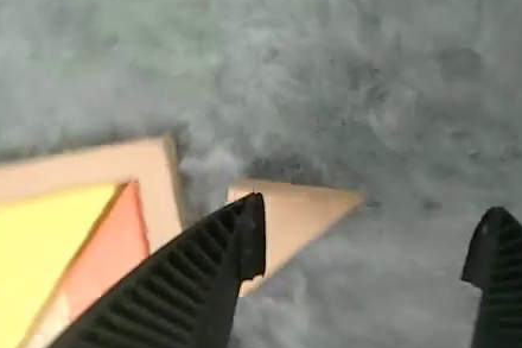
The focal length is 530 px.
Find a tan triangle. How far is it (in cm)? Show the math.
Pixel: (303, 208)
Edges: (246, 178), (302, 247)
Apparent size = √((302 - 246)² + (247 - 178)²) = 89 px
Actual size ≈ 2.5 cm
Depth = focal length × actual size / apparent size = 530 × 2.5 / 89 = 14.9 cm
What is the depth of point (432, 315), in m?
0.15
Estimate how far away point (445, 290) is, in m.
0.15
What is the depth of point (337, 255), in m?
0.15
